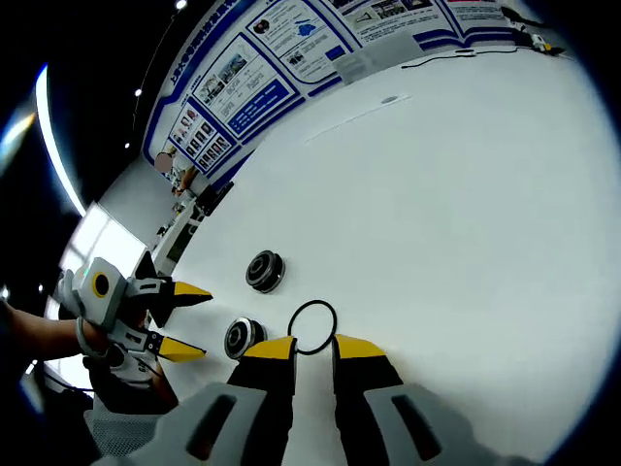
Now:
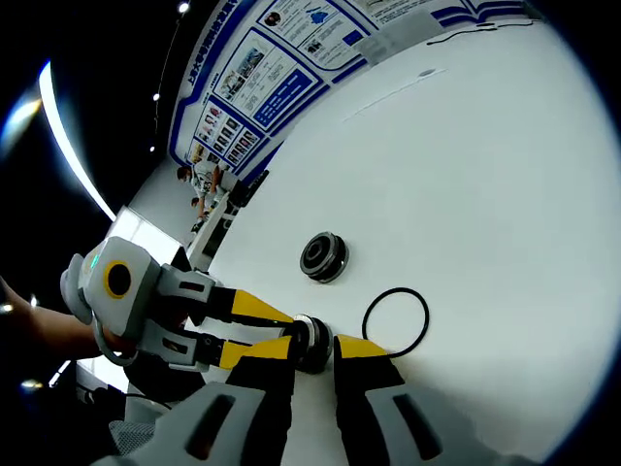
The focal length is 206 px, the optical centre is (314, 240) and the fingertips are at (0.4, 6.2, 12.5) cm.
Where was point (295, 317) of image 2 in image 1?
[237, 319]
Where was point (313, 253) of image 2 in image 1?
[256, 268]
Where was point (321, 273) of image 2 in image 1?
[261, 284]
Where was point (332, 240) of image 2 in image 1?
[271, 257]
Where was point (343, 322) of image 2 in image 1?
[275, 326]
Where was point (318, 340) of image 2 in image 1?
[253, 338]
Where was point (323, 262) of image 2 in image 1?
[262, 275]
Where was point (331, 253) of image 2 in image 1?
[269, 268]
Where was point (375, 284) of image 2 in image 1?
[302, 295]
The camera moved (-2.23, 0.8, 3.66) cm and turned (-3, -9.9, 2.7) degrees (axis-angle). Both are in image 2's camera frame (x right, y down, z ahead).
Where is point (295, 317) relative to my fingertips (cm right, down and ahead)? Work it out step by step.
In image 1: (237, 319)
Lens distortion: too large to triangulate
Depth ≈ 14.4 cm
Right of the camera ≈ -1.4 cm
Down from the camera ≈ 5.7 cm
Offset = (right, down, depth) − fingertips = (-1.4, 5.7, 14.4) − (0.4, 6.2, 12.5) = (-1.8, -0.5, 1.9) cm
Between the fingers? no
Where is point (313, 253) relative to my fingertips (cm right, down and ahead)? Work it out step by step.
In image 1: (256, 268)
Lens distortion: too large to triangulate
Depth ≈ 17.8 cm
Right of the camera = (x − centre x) × depth ÷ focal length = (313 − 314) × 17.8 ÷ 206 = -0.1 cm
Down from the camera = (y − centre y) × depth ÷ focal length = (253 − 240) × 17.8 ÷ 206 = 1.1 cm
Offset = (right, down, depth) − fingertips = (-0.1, 1.1, 17.8) − (0.4, 6.2, 12.5) = (-0.5, -5.1, 5.3) cm
Between the fingers? no
